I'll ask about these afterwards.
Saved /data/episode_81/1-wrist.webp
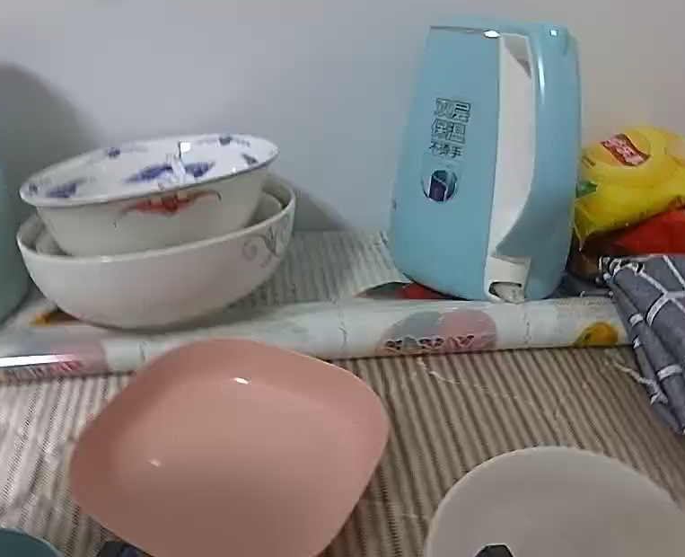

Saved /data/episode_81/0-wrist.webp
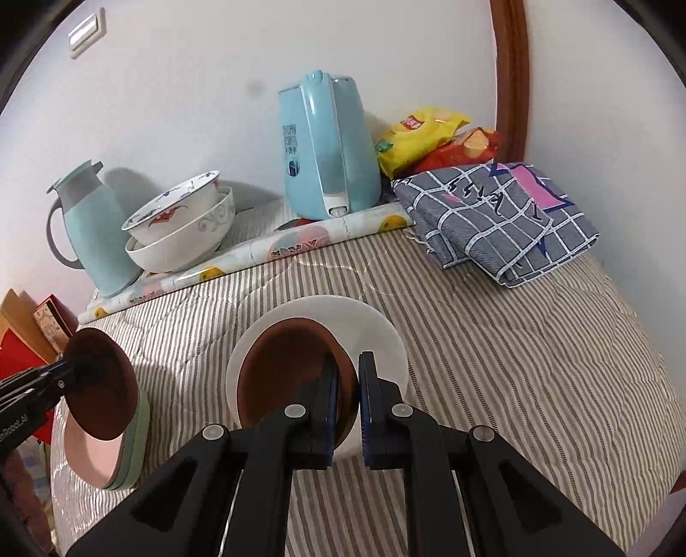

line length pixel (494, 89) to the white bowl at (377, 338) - 605 millimetres
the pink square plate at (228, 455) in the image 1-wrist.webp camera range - 278 millimetres
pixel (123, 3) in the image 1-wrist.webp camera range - 385 millimetres
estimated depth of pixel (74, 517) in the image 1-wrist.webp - 235 millimetres
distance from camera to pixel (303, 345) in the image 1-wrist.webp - 333 millimetres
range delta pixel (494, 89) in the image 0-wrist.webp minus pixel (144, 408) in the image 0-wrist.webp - 203 millimetres
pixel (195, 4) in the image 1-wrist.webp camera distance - 400 millimetres
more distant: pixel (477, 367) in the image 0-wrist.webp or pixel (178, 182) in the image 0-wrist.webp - pixel (178, 182) in the image 0-wrist.webp
